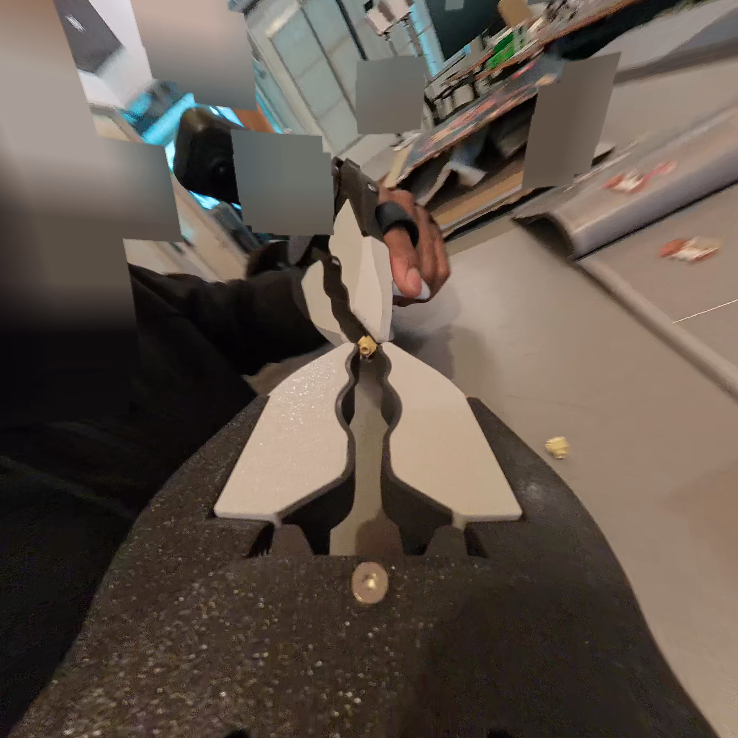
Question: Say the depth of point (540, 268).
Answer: 26.0 cm.

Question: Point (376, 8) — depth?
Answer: 356.2 cm.

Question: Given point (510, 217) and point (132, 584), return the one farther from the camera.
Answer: Point (510, 217).

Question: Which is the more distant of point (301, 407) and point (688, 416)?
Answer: Point (688, 416).

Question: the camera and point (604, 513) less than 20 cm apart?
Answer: Yes.

